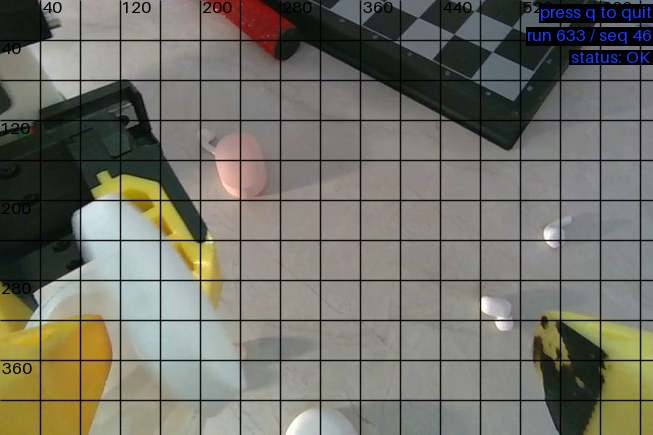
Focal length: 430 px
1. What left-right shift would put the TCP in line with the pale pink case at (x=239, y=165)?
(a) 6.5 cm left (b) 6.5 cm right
a
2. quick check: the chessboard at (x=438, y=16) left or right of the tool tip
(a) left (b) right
b
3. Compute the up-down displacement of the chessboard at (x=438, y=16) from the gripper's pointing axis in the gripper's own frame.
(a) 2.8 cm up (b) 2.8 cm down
a
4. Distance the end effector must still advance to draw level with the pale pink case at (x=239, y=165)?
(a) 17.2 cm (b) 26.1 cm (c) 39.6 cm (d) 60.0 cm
b
